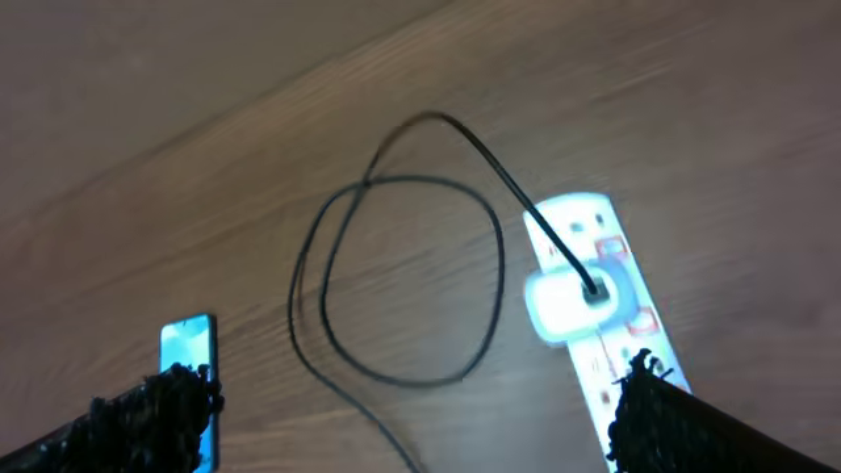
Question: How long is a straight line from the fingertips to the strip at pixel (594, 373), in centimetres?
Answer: Around 24.1 centimetres.

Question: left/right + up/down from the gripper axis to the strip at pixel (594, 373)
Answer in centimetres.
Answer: Right 12.2 centimetres; down 13.8 centimetres.

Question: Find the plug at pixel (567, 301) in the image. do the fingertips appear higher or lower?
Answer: Lower.

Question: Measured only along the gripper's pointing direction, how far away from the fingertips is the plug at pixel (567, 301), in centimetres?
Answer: Around 16.6 centimetres.

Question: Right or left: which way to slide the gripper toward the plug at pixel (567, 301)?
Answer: Right.

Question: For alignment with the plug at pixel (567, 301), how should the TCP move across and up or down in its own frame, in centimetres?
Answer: Right 9.8 centimetres; down 8.6 centimetres.

